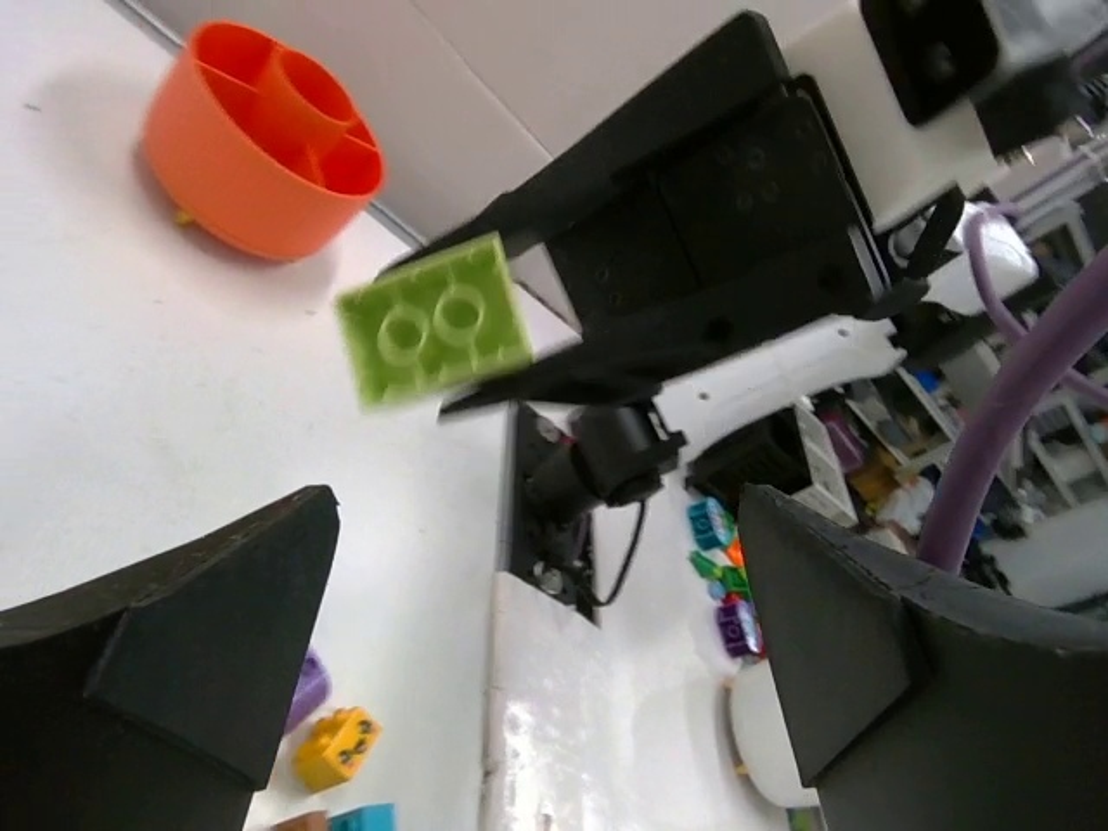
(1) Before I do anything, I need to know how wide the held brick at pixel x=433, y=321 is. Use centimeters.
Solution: I'd say 4.2 centimeters.
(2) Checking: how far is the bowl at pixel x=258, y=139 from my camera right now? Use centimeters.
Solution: It's 45.3 centimeters away.
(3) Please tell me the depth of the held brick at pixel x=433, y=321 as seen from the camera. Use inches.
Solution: Looks like 6.1 inches.
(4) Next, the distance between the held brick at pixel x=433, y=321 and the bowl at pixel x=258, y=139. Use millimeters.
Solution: About 383 millimeters.
